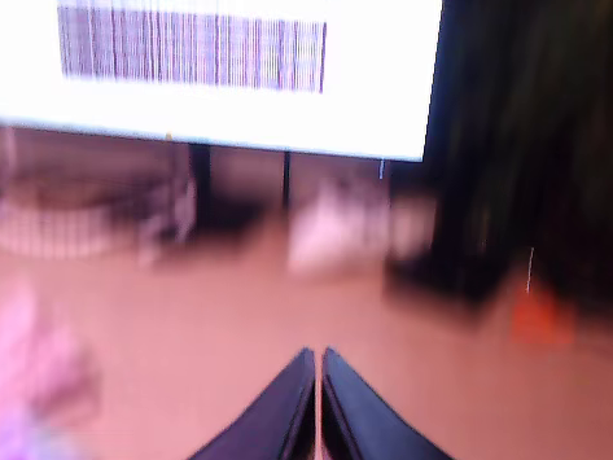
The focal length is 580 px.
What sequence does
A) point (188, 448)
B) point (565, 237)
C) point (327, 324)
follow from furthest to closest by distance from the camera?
1. point (565, 237)
2. point (327, 324)
3. point (188, 448)

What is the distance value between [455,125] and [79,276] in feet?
1.253

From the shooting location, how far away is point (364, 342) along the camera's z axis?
44.8cm

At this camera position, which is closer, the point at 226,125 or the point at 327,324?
the point at 327,324

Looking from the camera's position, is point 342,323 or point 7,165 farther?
point 7,165

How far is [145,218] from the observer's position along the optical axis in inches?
25.28

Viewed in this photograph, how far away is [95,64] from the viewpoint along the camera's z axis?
59.3 centimetres

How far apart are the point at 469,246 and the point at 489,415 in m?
0.216

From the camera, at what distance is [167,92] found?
59.2cm

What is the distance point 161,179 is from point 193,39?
0.227 metres

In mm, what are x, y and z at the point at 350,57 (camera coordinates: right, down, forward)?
(41, -159, 547)

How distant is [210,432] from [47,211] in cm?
41.9

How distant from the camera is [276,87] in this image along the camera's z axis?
0.569m

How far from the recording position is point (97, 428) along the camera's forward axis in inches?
13.67

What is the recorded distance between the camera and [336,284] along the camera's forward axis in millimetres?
535

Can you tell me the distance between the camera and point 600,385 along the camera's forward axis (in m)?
0.410

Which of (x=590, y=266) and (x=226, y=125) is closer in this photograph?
(x=590, y=266)

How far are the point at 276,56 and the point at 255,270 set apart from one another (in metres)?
0.203

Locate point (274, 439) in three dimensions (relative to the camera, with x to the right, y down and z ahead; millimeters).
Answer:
(-5, 32, 89)

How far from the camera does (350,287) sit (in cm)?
53.0

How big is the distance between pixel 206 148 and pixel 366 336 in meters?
0.360

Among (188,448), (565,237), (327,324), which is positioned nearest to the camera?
(188,448)

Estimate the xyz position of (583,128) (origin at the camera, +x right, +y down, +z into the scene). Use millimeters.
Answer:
(235, -86, 502)
